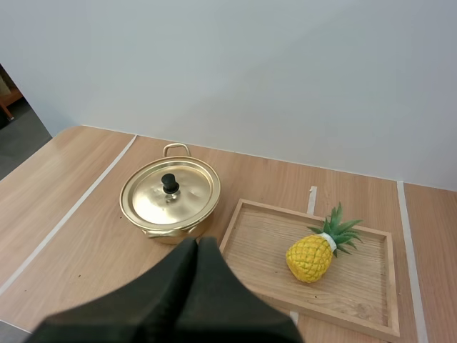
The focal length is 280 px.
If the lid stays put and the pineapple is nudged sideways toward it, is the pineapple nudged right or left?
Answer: Left
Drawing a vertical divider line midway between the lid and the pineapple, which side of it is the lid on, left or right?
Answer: Left
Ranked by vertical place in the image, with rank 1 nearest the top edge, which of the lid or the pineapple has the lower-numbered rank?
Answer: The lid
